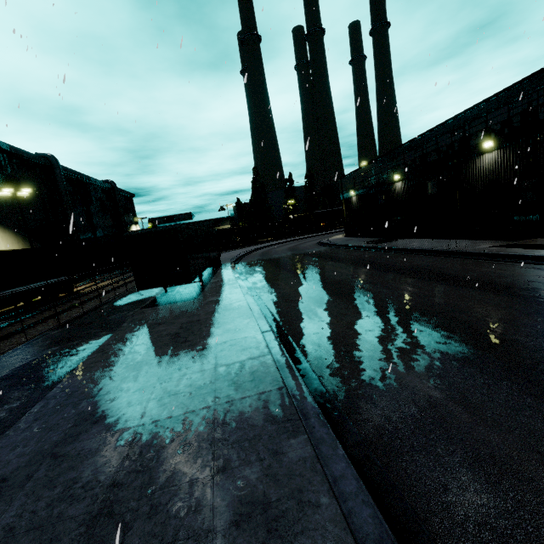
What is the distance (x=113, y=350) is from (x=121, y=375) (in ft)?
6.96

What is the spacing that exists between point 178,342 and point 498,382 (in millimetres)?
7352

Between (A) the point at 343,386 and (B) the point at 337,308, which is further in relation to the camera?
(B) the point at 337,308

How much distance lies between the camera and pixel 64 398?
5758 millimetres

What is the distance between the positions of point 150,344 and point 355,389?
239 inches

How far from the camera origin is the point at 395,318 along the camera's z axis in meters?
7.77

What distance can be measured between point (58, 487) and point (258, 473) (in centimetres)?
263

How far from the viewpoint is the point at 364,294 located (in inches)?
416

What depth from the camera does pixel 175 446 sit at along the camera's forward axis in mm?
3859

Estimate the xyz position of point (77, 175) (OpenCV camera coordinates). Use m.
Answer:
(-28.63, -14.22, 40.09)

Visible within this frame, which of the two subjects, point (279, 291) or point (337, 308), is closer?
point (337, 308)

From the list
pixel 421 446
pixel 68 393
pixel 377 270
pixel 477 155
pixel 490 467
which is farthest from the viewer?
pixel 477 155

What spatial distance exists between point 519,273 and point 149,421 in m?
12.7

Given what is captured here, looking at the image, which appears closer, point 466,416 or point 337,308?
point 466,416

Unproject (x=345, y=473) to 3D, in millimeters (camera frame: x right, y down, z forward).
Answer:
(813, 2231, 3006)

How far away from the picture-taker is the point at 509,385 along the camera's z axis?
4363mm

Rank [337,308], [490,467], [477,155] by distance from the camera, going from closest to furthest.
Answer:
[490,467], [337,308], [477,155]

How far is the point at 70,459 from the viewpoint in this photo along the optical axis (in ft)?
12.9

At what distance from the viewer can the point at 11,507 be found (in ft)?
10.8

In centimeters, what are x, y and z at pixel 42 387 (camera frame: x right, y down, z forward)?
(-624, 314, 741)

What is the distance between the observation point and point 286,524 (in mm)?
2613

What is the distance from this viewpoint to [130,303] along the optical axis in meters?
17.5

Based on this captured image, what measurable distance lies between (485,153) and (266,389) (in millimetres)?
18963
